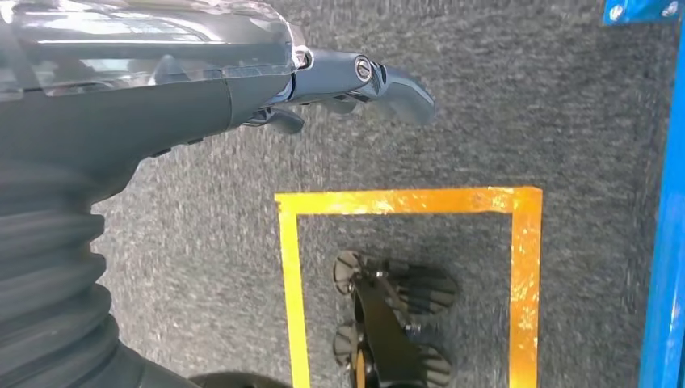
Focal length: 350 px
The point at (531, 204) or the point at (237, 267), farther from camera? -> point at (237, 267)
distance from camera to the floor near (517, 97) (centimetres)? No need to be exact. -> 39
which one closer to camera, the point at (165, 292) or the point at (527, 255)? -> point at (527, 255)
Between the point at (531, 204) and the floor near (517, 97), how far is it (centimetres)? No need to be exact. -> 12
